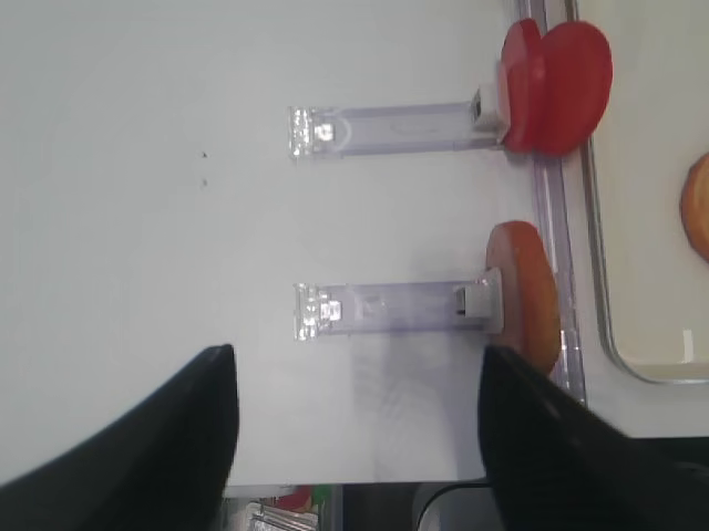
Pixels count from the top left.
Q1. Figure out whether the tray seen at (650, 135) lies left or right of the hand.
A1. right

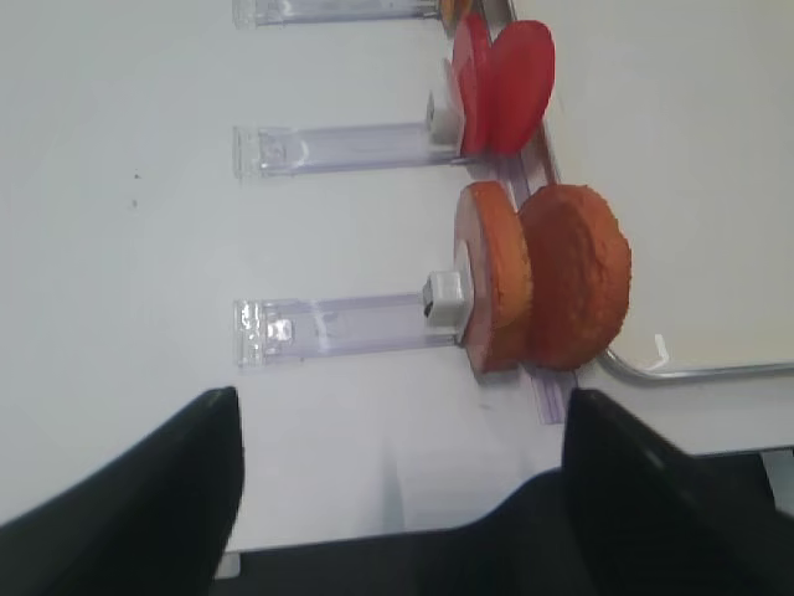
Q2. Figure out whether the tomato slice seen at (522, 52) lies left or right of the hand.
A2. right

